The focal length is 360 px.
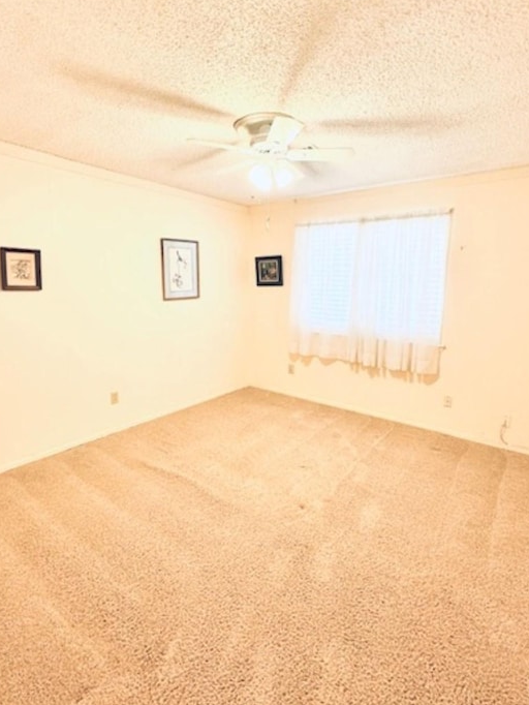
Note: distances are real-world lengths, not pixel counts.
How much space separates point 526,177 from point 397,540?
2.79m

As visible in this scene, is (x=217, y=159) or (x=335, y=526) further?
(x=217, y=159)

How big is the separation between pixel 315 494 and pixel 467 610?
3.22 ft

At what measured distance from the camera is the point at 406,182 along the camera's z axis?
10.4 feet

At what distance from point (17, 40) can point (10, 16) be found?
155 millimetres

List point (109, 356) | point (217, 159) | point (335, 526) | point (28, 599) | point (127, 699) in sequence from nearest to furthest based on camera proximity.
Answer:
point (127, 699) < point (28, 599) < point (335, 526) < point (217, 159) < point (109, 356)

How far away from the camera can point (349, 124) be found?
1.98 metres

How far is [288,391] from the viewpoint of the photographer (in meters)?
4.37

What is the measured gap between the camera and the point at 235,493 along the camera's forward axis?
7.90ft

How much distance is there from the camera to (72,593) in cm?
168

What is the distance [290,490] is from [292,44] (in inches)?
94.3

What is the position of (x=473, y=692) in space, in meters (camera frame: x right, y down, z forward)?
(0.70, 1.13, 1.30)

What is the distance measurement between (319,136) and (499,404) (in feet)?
8.42

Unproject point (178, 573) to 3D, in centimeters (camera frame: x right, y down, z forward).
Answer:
(-40, 103, 179)

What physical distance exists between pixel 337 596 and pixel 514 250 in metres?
2.76

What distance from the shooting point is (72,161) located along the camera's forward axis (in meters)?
2.71

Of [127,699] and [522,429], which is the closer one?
[127,699]

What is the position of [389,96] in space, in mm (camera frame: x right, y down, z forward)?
(618, -1273, 1654)

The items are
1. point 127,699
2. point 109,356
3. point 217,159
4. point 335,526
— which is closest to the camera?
point 127,699

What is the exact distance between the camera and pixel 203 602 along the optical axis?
1.64 m

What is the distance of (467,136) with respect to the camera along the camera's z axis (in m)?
2.13

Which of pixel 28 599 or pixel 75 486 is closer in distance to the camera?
pixel 28 599

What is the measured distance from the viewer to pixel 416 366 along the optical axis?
3303 mm
